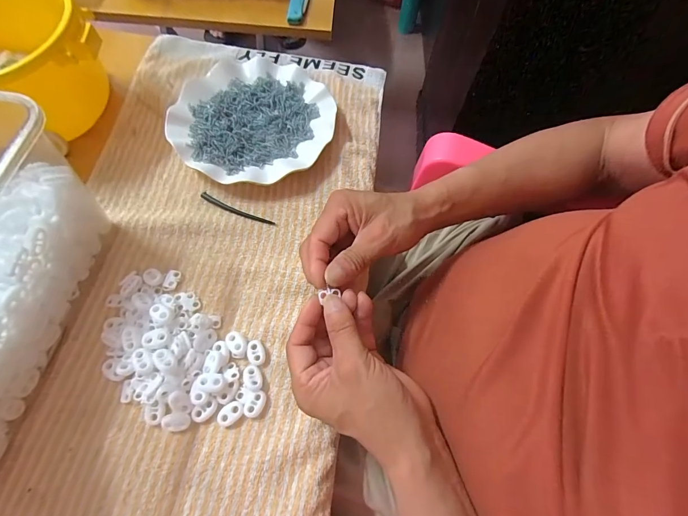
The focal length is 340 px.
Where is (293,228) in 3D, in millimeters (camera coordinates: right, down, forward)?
(-54, -31, 367)

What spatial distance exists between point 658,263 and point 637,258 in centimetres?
1.2

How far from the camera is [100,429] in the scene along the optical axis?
283 mm

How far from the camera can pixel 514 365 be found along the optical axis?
0.23 m

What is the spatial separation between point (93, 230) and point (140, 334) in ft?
0.35

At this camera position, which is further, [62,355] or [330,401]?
[62,355]

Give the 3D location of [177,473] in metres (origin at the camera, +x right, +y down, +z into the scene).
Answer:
(-0.132, 0.172, 0.274)

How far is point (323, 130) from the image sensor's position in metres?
0.40

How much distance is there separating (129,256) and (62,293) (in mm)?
65

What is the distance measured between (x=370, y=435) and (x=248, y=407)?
116mm

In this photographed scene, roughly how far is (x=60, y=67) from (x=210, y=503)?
16.20 inches

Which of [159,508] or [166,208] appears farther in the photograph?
[166,208]

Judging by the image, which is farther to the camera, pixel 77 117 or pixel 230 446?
pixel 77 117

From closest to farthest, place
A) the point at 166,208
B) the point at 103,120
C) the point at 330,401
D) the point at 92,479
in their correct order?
the point at 330,401 < the point at 92,479 < the point at 166,208 < the point at 103,120

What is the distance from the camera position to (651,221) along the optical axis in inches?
8.88

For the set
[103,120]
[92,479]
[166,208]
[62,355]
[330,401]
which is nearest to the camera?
[330,401]

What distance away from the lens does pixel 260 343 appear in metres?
0.31

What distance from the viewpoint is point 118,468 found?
273 millimetres

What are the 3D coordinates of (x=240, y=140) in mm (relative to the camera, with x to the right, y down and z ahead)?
(-118, -134, 392)

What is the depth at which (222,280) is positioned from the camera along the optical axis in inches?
13.33

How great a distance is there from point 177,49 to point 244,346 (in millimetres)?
414

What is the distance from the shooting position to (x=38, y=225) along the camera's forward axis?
260mm

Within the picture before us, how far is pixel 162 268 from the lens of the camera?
0.34 metres
